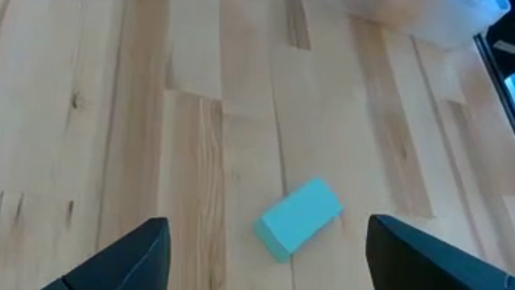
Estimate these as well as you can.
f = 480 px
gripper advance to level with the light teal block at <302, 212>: 18.5 cm.
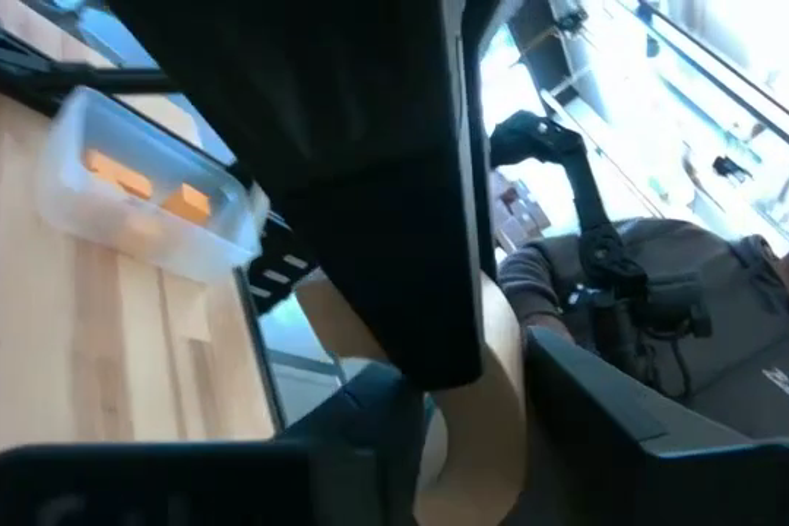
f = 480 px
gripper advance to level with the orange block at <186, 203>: 35.3 cm.
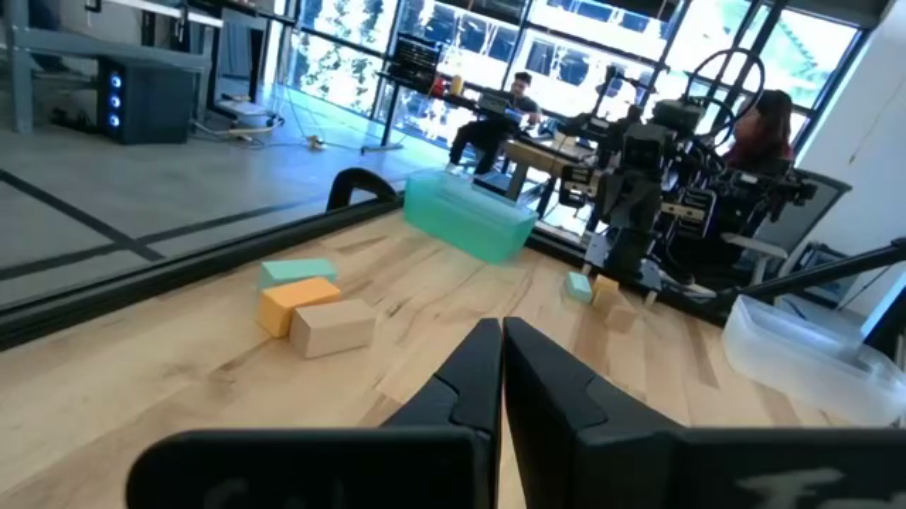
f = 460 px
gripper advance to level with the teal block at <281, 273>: 27.2 cm.
